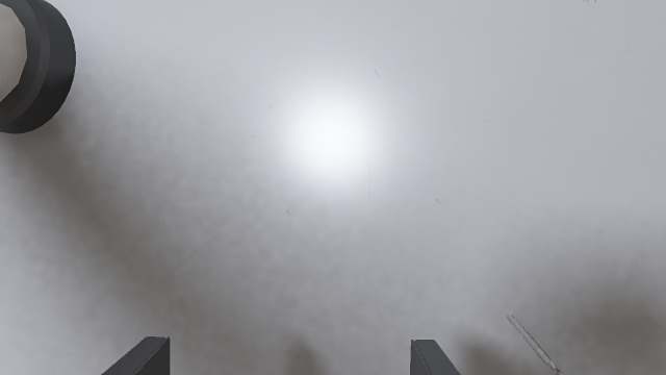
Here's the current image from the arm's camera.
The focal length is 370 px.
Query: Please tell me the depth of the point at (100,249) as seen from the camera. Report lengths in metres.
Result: 0.226 metres
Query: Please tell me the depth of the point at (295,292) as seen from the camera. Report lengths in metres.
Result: 0.199 metres
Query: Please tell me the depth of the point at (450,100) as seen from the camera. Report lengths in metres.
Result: 0.183 metres
